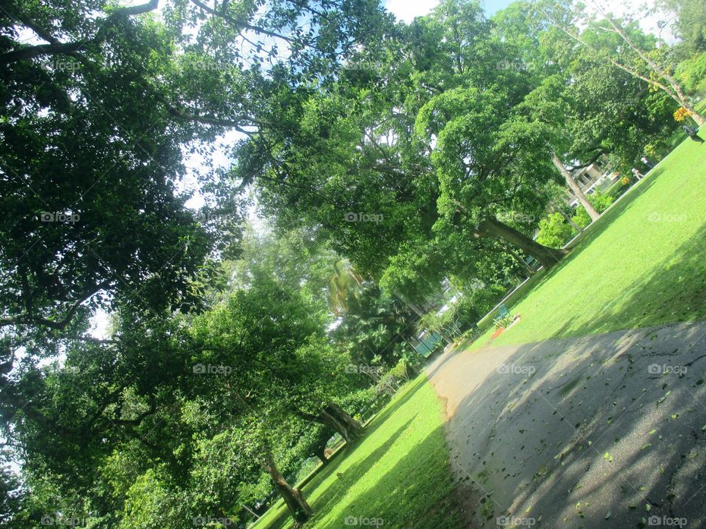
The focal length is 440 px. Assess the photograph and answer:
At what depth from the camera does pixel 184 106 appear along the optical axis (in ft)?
30.7

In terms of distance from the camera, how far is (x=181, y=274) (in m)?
7.58

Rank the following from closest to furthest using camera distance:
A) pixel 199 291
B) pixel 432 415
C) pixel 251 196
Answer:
pixel 199 291 → pixel 251 196 → pixel 432 415

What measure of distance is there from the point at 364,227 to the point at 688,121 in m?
35.2

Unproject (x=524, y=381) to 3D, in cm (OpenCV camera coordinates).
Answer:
(390, 265, 1011)

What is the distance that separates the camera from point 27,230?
6.59 meters

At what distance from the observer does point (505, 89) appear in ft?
82.5

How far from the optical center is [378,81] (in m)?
9.35

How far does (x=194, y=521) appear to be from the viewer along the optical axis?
10559 millimetres

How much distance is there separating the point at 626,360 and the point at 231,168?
8942 millimetres

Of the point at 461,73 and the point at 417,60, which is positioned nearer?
the point at 417,60

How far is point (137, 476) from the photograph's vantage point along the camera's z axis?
10.8 metres

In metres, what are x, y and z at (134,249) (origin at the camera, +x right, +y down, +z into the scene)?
(-3.51, -0.24, 7.10)

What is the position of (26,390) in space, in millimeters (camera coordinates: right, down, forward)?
(-6093, 2348, 8215)

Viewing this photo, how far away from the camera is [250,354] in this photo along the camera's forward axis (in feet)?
37.0

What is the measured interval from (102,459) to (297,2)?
9.76 meters

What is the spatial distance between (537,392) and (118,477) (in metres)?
9.74

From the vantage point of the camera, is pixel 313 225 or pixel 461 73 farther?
pixel 461 73

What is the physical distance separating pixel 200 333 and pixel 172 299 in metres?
3.10

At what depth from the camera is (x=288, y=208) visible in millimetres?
11828

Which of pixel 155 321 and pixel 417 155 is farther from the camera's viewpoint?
pixel 417 155

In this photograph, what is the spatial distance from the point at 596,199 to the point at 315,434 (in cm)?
3128

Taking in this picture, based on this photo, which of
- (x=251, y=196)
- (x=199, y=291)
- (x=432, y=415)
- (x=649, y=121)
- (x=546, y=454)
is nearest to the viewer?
(x=546, y=454)
